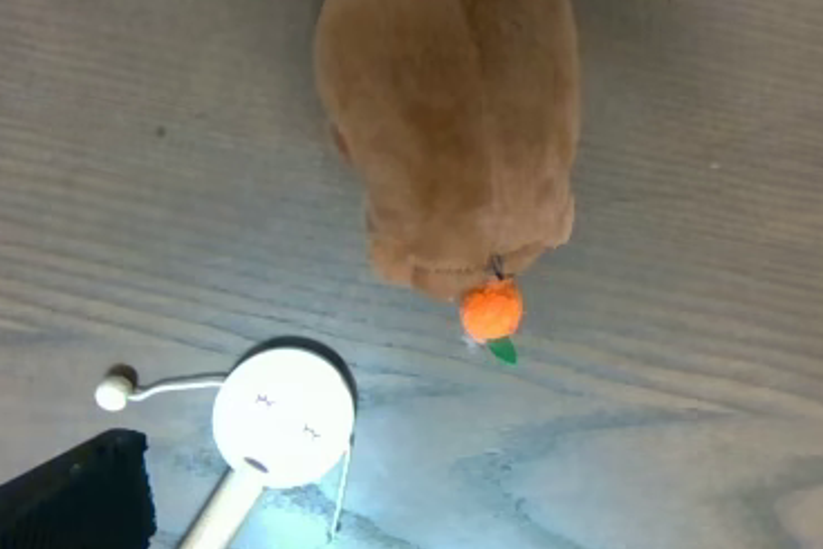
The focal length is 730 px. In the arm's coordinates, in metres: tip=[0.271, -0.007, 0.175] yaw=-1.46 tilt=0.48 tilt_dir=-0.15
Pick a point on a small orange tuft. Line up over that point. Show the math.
Small orange tuft: at (489, 312)
Spot straight below the gripper: (420, 306)
Offset right in the image ≈ 0.020 m
Offset up in the image ≈ 0.004 m
Image right, in the arm's axes = (cos(yaw), sin(yaw)) = (cos(-1.46), sin(-1.46)) = (0.111, -0.994)
Image up, in the arm's axes = (-sin(yaw), cos(yaw)) = (0.994, 0.111)
Move = offset right * image right + offset up * image up = 0.020 * (0.111, -0.994) + 0.004 * (0.994, 0.111) = (0.006, -0.019) m
New position = tip + move = (0.271, -0.007) + (0.006, -0.019) = (0.277, -0.026) m
Distance to move = sqrt(0.006^2 + (-0.019)^2) = 0.01992 m
Lined up already (within 0.02 m)? 0.01992 < 0.02, so yes
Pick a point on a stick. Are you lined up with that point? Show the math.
Stick: at (281, 415)
Spot straight below the gripper: (420, 306)
Offset right in the image ≈ -0.052 m
Offset up in the image ≈ -0.039 m
Image right, in the arm's axes = (cos(yaw), sin(yaw)) = (cos(-1.46), sin(-1.46)) = (0.111, -0.994)
Image up, in the arm's axes = (-sin(yaw), cos(yaw)) = (0.994, 0.111)
Move = offset right * image right + offset up * image up = -0.052 * (0.111, -0.994) + (-0.039) * (0.994, 0.111) = (-0.045, 0.047) m
New position = tip + move = (0.271, -0.007) + (-0.045, 0.047) = (0.226, 0.040) m
Distance to move = sqrt((-0.045)^2 + 0.047^2) = 0.065 m
Lined up (within 0.02 m)? 0.065 >= 0.02, so no
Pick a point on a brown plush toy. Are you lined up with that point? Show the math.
Brown plush toy: at (449, 113)
Spot straight below the gripper: (420, 306)
Offset right in the image ≈ 0.003 m
Offset up in the image ≈ 0.063 m
Image right, in the arm's axes = (cos(yaw), sin(yaw)) = (cos(-1.46), sin(-1.46)) = (0.111, -0.994)
Image up, in the arm's axes = (-sin(yaw), cos(yaw)) = (0.994, 0.111)
Move = offset right * image right + offset up * image up = 0.003 * (0.111, -0.994) + 0.063 * (0.994, 0.111) = (0.063, 0.004) m
New position = tip + move = (0.271, -0.007) + (0.063, 0.004) = (0.334, -0.003) m
Distance to move = sqrt(0.063^2 + 0.004^2) = 0.063 m
Lined up (within 0.02 m)? 0.063 >= 0.02, so no
